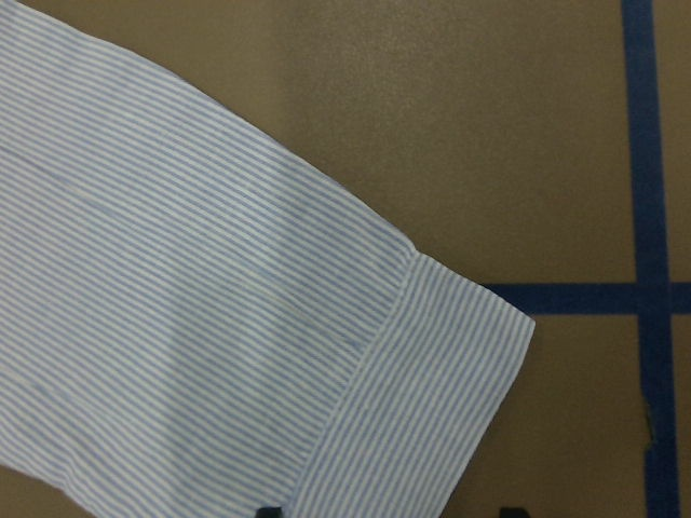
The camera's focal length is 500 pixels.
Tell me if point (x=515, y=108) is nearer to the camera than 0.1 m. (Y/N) N
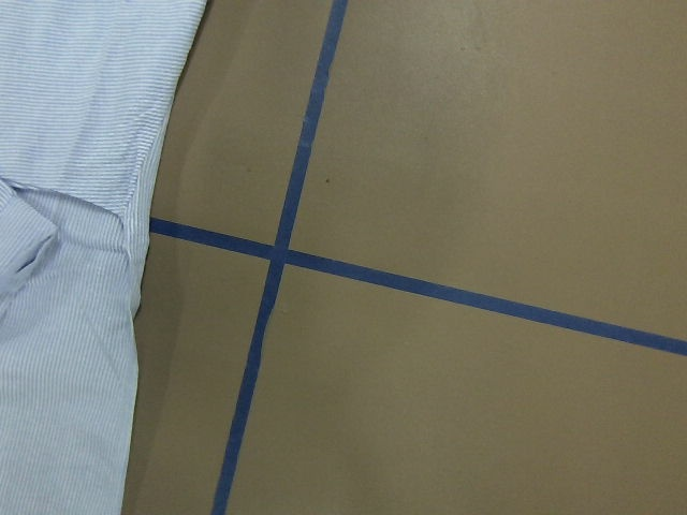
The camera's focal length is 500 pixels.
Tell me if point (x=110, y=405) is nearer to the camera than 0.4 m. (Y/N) Y
